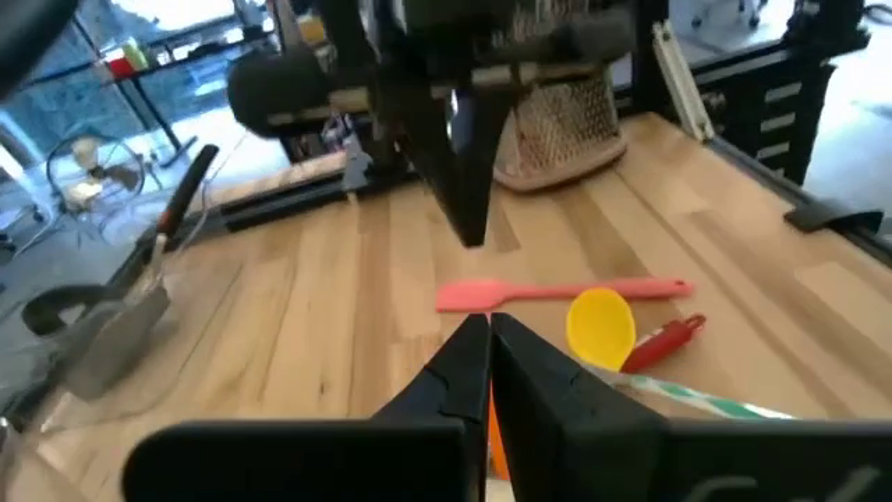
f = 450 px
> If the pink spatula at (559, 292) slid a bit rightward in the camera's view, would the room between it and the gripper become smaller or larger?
Larger.
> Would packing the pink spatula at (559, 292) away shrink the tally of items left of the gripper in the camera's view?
No.
